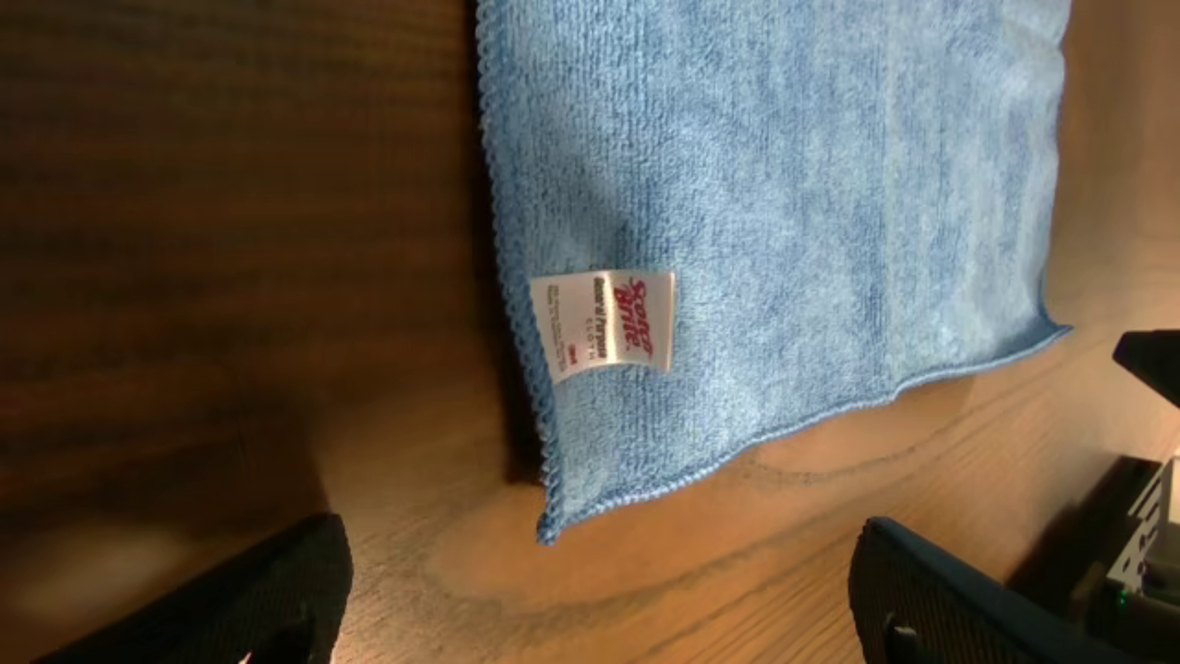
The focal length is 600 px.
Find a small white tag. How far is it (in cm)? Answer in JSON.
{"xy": [603, 310], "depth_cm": 12.7}
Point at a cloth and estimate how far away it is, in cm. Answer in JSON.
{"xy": [788, 150], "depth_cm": 16.3}
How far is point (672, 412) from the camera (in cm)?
14.1
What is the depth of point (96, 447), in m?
0.082
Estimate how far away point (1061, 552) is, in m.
0.363
